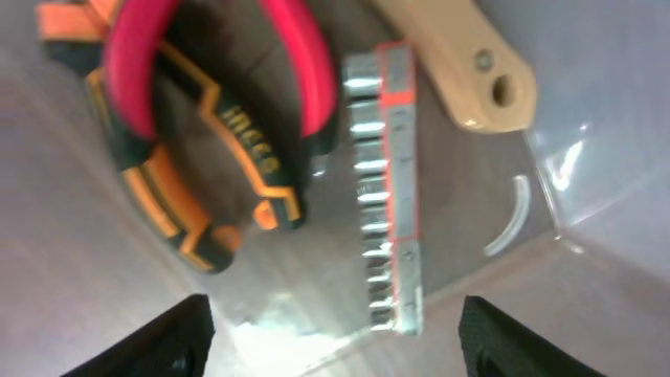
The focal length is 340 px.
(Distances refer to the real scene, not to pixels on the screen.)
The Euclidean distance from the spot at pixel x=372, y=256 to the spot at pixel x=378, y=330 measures 5.1 cm.
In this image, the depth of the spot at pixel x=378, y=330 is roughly 17.2 cm.
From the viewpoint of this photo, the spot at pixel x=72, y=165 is 13.8 cm away.
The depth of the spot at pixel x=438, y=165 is 14.9 cm.
